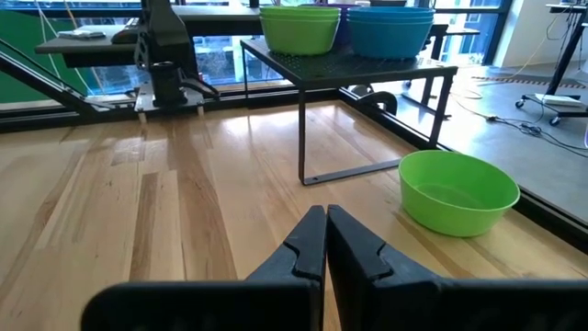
Set the gripper width for the blue bowl @ (382, 40): how wide is it?
4.5 cm
how long the blue bowl @ (382, 40) in real life
10.0 cm
How far off is the green bowl @ (460, 193) from the blue bowl @ (382, 40)?
22.0 cm
Range to the blue bowl @ (382, 40)?
39.3 cm
